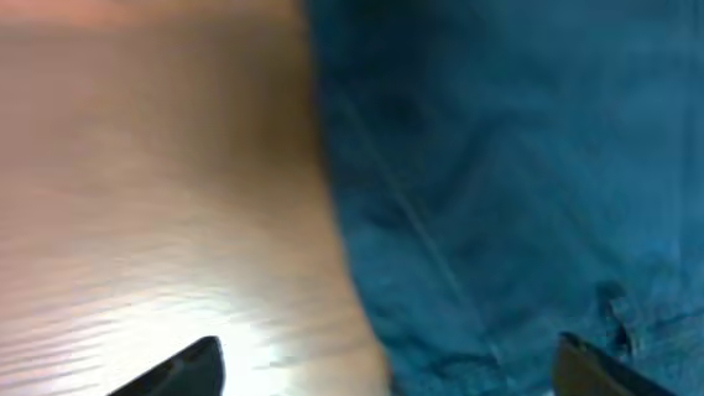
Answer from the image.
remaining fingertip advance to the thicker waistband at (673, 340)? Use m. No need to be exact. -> 0.12
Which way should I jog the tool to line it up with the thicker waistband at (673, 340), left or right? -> right
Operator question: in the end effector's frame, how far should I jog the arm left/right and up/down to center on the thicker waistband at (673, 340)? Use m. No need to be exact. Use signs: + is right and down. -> [0.18, 0.10]
